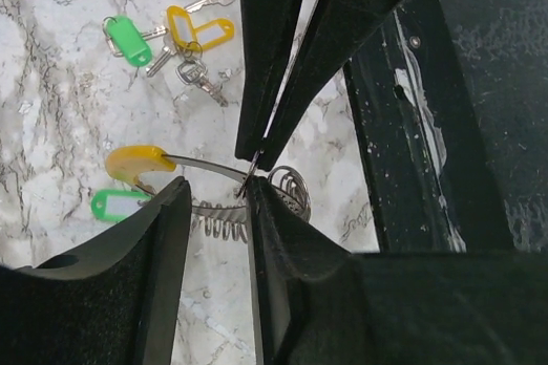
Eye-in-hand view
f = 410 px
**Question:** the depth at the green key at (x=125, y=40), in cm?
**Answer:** Approximately 34.5 cm.

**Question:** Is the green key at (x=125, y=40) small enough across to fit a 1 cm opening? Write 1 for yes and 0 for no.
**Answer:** 0

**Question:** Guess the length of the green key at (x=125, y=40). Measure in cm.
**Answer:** Approximately 5.0 cm.

